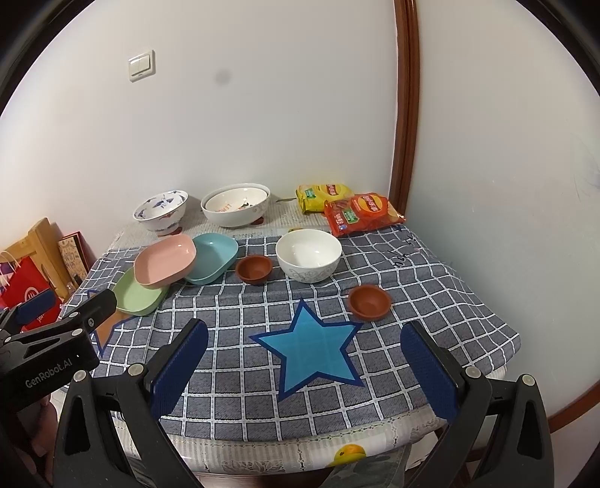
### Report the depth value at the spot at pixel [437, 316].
I'd say 13.6 inches.

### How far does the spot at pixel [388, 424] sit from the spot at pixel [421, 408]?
About 2.0 inches apart.

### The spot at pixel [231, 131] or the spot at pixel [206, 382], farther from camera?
The spot at pixel [231, 131], it's more distant.

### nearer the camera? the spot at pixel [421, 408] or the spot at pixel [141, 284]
The spot at pixel [421, 408] is in front.

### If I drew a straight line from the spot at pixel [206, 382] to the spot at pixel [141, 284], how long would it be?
Roughly 8.5 inches in a straight line.

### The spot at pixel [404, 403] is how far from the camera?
Somewhere near 9.4 inches.

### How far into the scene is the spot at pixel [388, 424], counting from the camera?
Looks like 8.7 inches.

